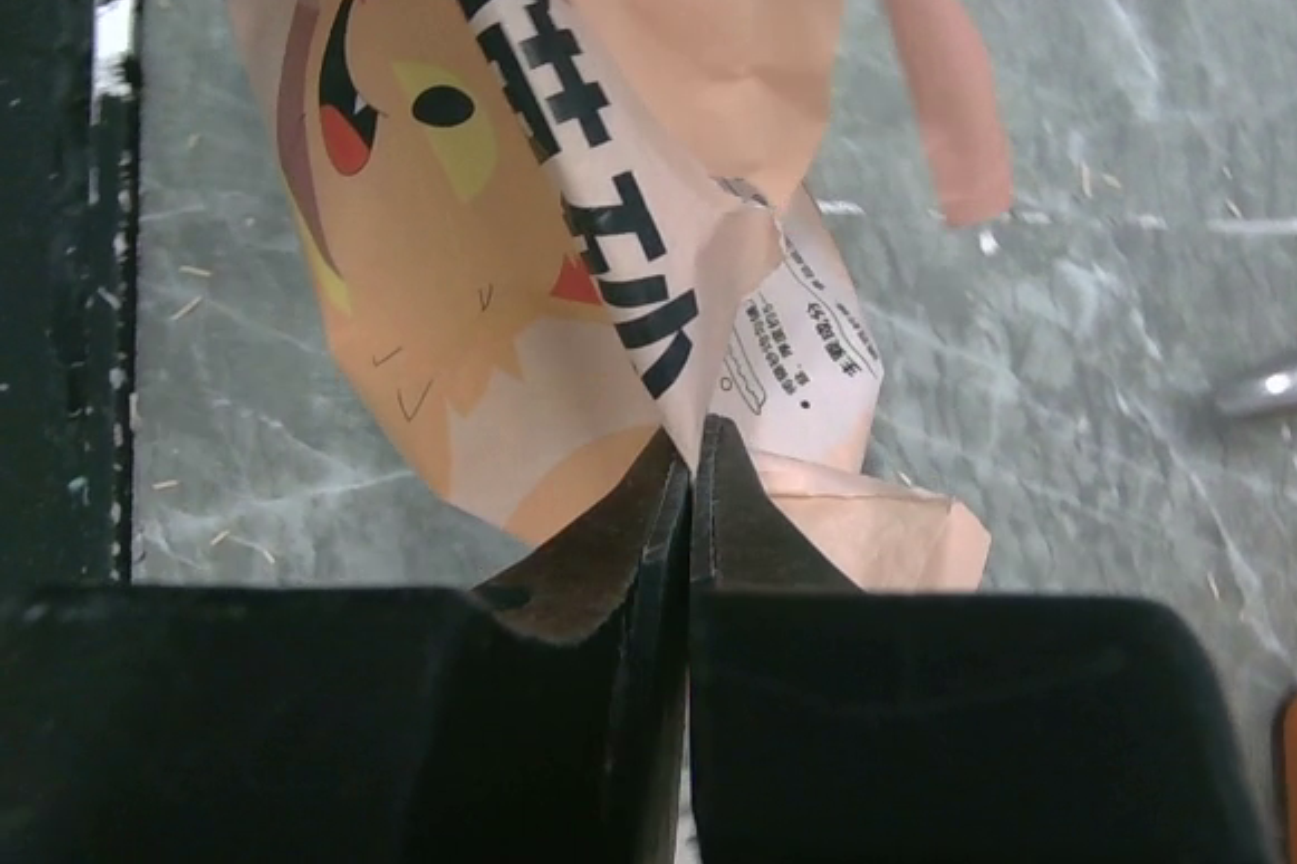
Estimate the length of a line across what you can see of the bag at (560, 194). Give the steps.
Physical size ~ 10.4 cm
Edges: (306, 253), (815, 135)
Size in the image = sqrt((815 - 306)**2 + (253 - 135)**2) = 522 px
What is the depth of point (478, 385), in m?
0.167
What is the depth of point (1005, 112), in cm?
28.0
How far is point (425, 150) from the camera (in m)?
0.159
